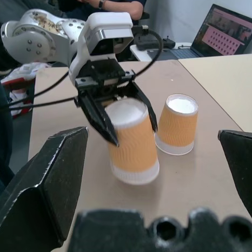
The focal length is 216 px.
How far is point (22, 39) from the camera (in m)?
0.29
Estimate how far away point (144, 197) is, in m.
0.30
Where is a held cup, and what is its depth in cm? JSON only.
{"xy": [131, 141], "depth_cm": 25.7}
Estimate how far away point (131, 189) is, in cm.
30.6
